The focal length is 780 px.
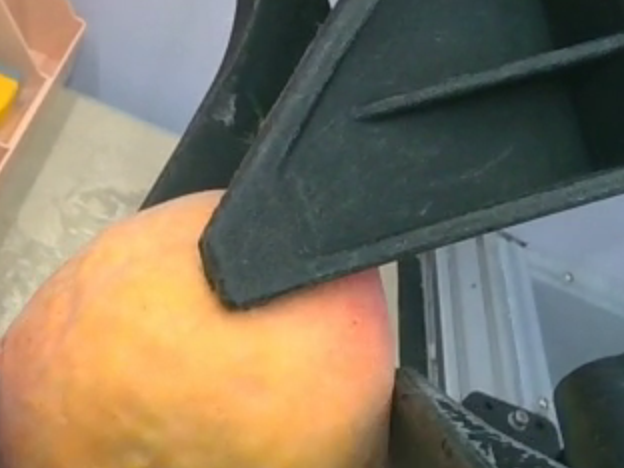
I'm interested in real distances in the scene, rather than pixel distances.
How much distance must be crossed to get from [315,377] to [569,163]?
6.0cm

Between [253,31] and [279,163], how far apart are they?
84mm

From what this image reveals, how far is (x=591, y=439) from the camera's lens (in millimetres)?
380

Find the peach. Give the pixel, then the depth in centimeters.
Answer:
(191, 411), 10.8 centimeters

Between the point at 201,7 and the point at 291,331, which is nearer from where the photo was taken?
the point at 291,331

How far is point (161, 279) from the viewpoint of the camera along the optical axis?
0.375 ft

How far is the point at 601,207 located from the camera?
26.41 inches

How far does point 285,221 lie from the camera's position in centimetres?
11.7

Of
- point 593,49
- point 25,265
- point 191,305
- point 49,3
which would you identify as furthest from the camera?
point 49,3

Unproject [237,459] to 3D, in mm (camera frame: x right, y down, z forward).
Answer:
(-11, 32, 109)

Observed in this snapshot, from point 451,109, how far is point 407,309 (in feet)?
1.49

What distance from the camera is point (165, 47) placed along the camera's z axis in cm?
58.8

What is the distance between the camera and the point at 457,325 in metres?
0.58

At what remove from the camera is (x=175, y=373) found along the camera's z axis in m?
0.11

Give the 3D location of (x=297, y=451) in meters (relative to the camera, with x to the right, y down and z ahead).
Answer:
(-0.002, 0.031, 0.112)

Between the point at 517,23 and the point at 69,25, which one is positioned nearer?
the point at 517,23

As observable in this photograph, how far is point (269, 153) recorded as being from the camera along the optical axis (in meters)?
0.12

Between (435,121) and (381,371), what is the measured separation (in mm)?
42
